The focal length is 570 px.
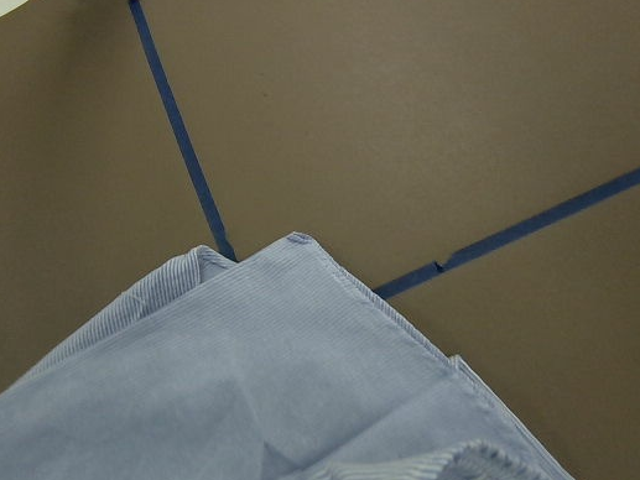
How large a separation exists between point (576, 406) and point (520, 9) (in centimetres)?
29.7

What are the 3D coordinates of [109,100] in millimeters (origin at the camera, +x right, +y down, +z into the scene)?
(-176, -117, 478)

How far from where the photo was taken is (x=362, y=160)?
41.6 cm

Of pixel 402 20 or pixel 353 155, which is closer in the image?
pixel 353 155

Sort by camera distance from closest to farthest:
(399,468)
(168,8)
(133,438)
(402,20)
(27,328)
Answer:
(399,468) < (133,438) < (27,328) < (402,20) < (168,8)

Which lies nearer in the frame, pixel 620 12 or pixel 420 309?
pixel 420 309

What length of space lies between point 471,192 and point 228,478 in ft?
0.784

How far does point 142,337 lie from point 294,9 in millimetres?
295

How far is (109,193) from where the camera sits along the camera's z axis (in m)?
0.442

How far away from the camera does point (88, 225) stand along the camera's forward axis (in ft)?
1.422

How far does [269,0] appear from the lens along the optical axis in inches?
19.30

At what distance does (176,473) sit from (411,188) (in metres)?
0.237

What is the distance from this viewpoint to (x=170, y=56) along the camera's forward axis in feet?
1.590

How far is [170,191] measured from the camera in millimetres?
433

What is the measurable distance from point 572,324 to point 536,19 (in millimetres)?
238

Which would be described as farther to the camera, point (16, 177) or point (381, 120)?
point (16, 177)

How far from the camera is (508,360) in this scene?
1.134ft

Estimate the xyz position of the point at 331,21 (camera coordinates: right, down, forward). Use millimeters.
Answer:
(9, -180, 470)

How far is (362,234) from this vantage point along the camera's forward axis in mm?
394

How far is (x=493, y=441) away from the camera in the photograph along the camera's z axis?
1.028ft

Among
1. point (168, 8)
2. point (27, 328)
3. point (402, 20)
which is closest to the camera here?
point (27, 328)

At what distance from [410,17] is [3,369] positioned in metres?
0.402

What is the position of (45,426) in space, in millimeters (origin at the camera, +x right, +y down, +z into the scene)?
(-172, 117, 358)
